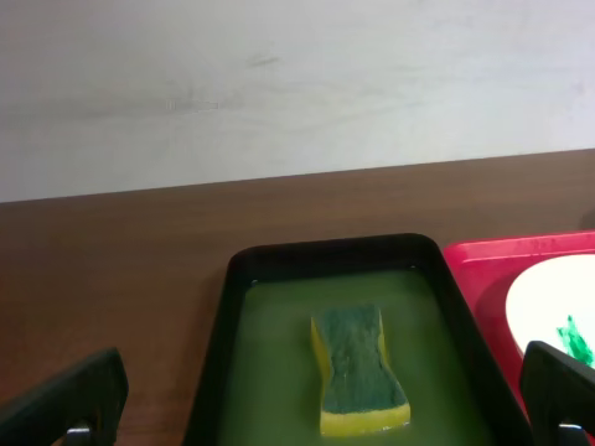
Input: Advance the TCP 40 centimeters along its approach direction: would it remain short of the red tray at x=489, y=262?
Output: No
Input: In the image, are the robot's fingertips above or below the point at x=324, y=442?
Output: Above
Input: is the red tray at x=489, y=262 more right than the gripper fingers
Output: Yes
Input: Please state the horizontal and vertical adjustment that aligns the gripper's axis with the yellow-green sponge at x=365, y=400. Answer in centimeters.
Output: 2.4 centimeters to the right and 13.3 centimeters down
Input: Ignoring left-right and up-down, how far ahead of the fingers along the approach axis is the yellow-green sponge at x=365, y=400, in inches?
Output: 4.0 inches
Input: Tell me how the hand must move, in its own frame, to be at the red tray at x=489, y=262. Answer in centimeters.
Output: 16.0 centimeters to the right, 13.5 centimeters down and 26.8 centimeters forward
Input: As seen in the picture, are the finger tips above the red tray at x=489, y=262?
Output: No
